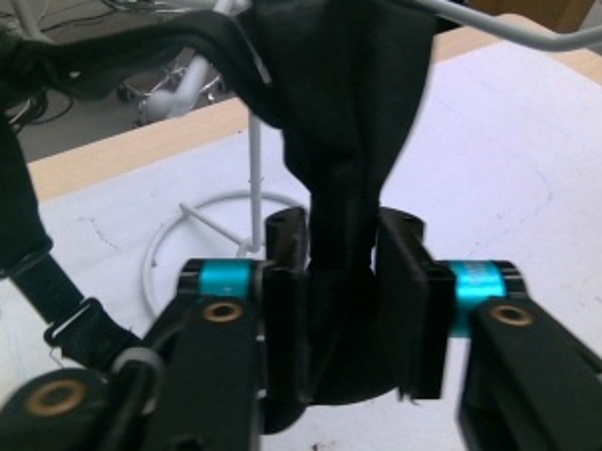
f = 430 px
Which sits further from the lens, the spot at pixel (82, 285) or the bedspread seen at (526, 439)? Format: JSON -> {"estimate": null}
